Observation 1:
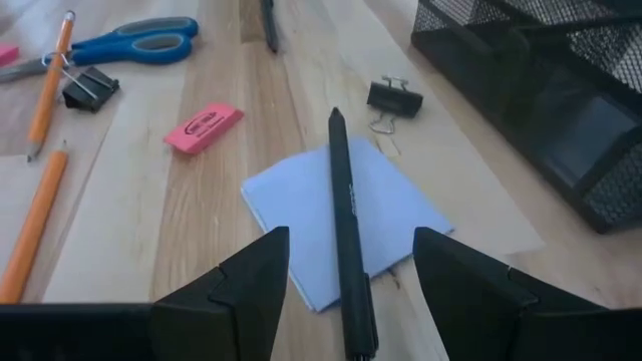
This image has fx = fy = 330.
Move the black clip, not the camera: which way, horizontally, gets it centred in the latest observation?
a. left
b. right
b

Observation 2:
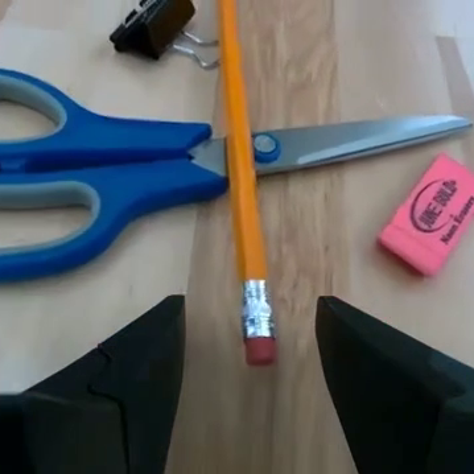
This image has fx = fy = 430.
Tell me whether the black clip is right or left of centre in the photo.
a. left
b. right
a

